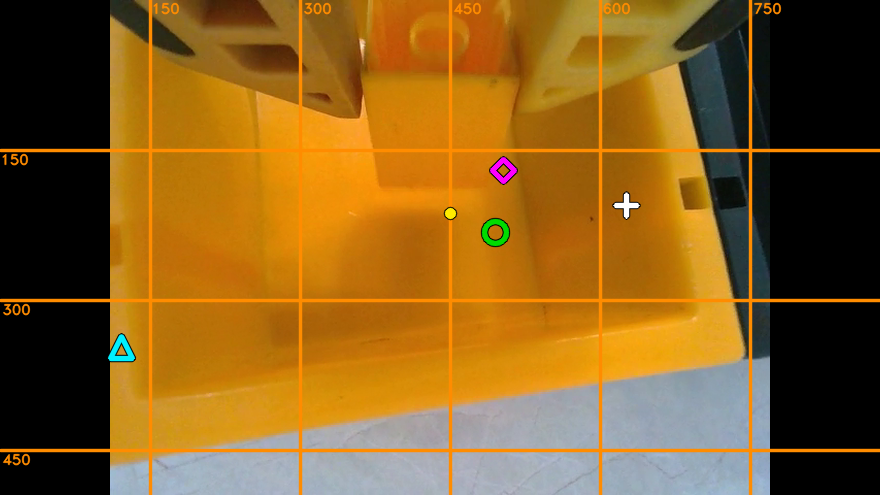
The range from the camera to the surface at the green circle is 15.4 cm.
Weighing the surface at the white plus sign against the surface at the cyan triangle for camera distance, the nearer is the surface at the cyan triangle.
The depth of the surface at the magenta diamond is 15.9 cm.
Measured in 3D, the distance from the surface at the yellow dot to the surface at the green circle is 1.8 cm.
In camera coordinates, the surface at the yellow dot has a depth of 15.3 cm.
